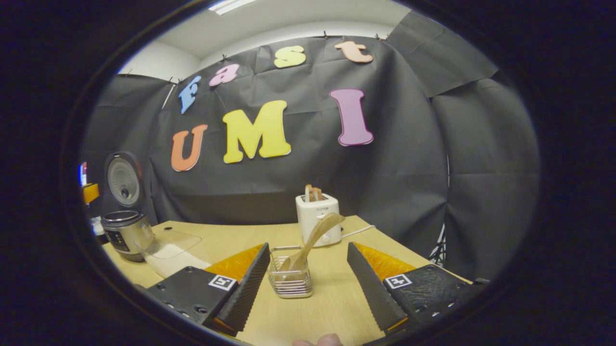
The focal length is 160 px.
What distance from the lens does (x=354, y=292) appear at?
235 mm

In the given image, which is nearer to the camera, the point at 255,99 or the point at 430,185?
the point at 430,185

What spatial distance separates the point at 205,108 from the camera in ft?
2.363

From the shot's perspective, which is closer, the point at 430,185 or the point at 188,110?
the point at 430,185

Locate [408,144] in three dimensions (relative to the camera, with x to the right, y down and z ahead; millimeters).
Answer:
(475, -222, 594)

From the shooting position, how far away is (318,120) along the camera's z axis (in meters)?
0.648

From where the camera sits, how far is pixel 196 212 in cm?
75.3

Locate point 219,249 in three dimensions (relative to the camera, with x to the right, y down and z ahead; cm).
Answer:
(-30.7, 25.2, 46.0)

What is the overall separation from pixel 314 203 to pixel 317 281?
0.875ft

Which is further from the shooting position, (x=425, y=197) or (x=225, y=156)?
(x=225, y=156)

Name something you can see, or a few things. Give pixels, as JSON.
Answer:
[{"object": "chopstick holder", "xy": [289, 278]}]

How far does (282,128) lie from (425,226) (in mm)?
861

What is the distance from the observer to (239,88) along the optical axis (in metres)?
0.694

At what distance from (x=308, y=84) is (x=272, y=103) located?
218 millimetres

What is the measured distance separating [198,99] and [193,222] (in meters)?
0.934

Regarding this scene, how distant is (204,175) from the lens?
0.723 meters

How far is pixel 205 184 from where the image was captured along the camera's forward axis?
28.48 inches

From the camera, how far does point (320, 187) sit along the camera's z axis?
27.32 inches
